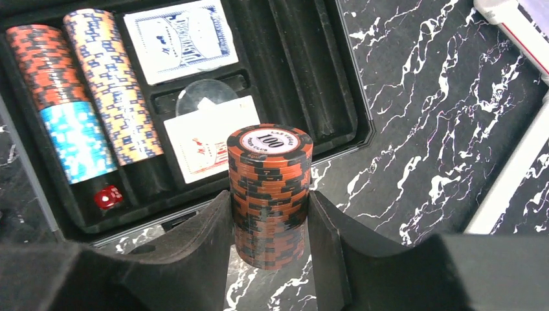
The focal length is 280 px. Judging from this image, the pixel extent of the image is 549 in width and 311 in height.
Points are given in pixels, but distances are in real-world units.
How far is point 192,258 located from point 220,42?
0.255 meters

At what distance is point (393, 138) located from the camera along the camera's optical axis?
1.201ft

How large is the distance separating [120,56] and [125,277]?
10.43 inches

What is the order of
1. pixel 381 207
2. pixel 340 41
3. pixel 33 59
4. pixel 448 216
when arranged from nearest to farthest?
pixel 33 59 → pixel 340 41 → pixel 381 207 → pixel 448 216

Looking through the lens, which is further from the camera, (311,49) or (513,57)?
(513,57)

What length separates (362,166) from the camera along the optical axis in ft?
1.174

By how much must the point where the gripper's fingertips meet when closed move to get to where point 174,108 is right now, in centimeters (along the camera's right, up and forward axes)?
(-9.8, 6.9, 12.9)

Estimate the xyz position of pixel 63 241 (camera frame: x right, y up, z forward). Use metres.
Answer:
(-0.181, -0.071, 0.238)

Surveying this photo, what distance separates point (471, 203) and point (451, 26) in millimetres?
249

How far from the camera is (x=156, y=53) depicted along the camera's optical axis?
0.266 meters

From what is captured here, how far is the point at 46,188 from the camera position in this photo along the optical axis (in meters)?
0.238

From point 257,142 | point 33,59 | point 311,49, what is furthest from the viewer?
point 311,49

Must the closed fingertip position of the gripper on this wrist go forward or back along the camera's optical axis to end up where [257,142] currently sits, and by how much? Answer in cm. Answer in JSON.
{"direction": "back", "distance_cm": 2.2}

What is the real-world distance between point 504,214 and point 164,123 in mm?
490

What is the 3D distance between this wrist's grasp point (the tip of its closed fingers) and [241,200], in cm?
2.5

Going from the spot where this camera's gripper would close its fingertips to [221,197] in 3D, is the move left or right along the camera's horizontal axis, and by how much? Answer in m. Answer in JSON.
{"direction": "left", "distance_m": 0.022}

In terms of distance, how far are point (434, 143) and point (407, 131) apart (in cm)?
4.7

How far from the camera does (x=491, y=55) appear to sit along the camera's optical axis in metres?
0.397

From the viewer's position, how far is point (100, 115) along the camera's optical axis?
26.4 cm

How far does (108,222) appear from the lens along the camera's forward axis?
259mm

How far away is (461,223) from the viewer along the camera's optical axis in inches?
15.74

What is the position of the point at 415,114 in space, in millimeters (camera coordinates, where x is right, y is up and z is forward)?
(187, 59, 372)

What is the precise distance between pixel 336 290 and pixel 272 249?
67 mm

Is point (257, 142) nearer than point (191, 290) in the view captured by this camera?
No

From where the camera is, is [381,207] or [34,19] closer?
[34,19]

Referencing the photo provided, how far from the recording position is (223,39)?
27.8 cm

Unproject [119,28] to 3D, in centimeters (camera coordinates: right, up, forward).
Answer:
(-14.5, 12.1, 26.0)
